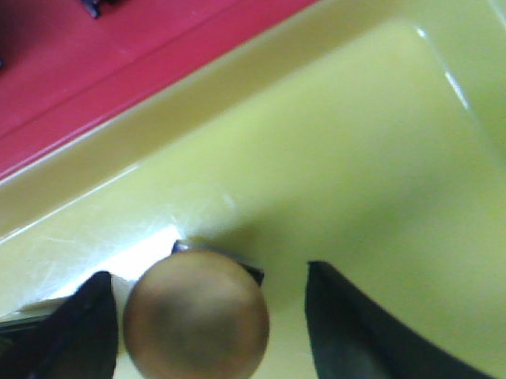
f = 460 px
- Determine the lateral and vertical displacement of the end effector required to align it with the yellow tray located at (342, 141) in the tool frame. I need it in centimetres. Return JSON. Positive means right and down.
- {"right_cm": 5.4, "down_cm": -1.7}
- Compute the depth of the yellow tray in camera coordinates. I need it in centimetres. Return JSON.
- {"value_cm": 19.6}
